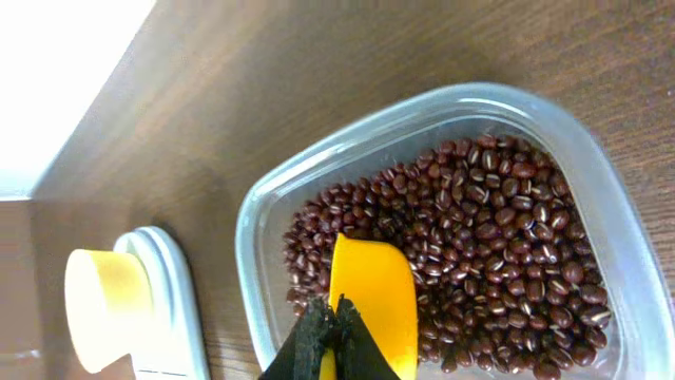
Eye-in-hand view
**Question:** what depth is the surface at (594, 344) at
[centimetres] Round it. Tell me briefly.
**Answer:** 11 cm.

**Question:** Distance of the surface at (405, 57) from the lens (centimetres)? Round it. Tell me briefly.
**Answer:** Estimated at 20 cm.

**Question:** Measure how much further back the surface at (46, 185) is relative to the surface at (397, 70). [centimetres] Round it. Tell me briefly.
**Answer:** Estimated 62 cm.

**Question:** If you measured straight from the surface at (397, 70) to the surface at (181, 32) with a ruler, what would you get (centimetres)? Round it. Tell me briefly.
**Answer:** Roughly 28 cm.

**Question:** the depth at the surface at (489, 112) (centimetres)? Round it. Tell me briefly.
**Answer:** Maybe 10 cm.

